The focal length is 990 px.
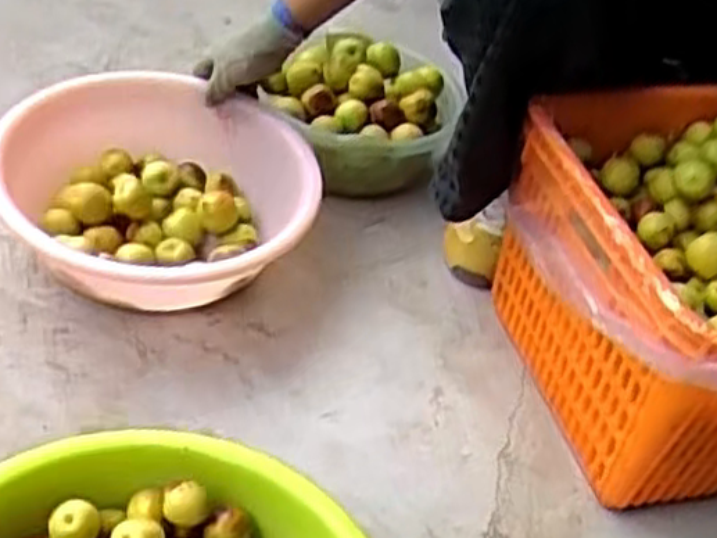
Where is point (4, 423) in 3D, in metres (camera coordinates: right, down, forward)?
(-0.323, 0.141, 0.901)

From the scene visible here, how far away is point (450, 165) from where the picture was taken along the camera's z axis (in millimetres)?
1015

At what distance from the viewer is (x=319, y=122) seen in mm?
1259

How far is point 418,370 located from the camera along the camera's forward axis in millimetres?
1063

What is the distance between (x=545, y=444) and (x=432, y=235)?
338 millimetres

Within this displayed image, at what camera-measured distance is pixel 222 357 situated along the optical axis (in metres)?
1.00

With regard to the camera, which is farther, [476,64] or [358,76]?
[358,76]

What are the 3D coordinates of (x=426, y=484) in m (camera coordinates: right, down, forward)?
(0.064, 0.205, 0.944)

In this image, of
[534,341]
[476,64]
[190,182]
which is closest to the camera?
[476,64]

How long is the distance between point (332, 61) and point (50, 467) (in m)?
0.80

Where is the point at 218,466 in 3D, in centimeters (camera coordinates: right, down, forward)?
(-10.2, 14.4, 72.1)

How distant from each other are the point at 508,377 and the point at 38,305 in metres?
0.50

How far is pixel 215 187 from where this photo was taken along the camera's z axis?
3.832 feet

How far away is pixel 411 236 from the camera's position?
1253 millimetres

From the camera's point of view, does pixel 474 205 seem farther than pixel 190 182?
No

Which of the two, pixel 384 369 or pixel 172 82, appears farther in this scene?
pixel 172 82

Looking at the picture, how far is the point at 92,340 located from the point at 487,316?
440 mm

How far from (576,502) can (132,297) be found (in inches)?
18.84

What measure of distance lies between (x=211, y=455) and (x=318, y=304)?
0.43m

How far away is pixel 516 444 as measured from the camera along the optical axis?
1.00 m

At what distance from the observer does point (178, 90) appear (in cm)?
121.3

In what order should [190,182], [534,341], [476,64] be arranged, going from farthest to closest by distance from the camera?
[190,182] → [534,341] → [476,64]

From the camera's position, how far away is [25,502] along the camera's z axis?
0.70m
